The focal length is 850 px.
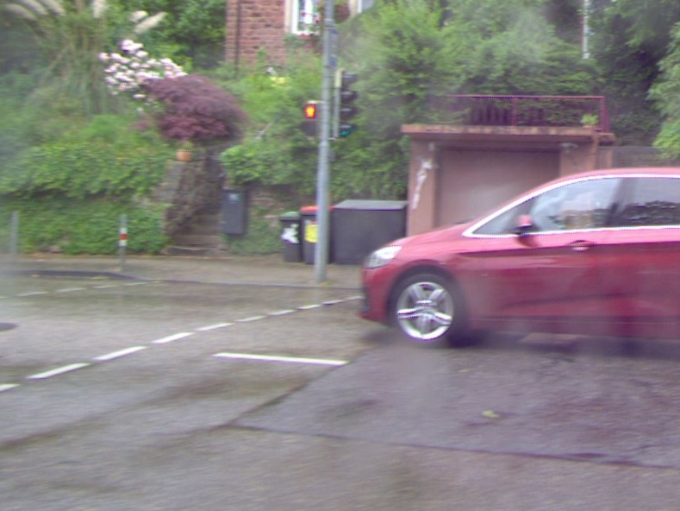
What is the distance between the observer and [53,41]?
21.7 meters

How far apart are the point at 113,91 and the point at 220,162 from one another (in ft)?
17.3

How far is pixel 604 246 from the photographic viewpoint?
6.83 metres

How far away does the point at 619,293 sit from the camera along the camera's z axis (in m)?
6.82

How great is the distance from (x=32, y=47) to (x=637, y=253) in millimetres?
20676

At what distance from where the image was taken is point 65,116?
19.9 m

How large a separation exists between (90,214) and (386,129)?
619cm

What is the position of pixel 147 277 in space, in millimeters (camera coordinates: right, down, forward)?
(-3658, 365, 18355)

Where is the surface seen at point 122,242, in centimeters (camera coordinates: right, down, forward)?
(-417, -32, 1849)

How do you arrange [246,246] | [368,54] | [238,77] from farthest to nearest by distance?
[238,77]
[246,246]
[368,54]

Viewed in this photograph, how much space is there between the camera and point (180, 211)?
1871cm

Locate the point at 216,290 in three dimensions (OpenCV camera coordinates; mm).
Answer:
(-2288, 616, 17784)

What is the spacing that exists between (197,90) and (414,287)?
13.2 metres

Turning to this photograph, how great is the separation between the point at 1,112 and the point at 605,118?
12559 millimetres

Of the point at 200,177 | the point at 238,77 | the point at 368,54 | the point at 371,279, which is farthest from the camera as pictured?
the point at 238,77

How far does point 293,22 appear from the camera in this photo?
2564 centimetres

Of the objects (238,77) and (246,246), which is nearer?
(246,246)

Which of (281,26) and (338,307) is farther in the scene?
(281,26)

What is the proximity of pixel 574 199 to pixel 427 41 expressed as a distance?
954cm

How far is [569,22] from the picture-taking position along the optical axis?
21.7m

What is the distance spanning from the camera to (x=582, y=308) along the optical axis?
6913 millimetres

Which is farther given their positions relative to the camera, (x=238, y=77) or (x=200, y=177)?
(x=238, y=77)

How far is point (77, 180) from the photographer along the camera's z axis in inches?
737
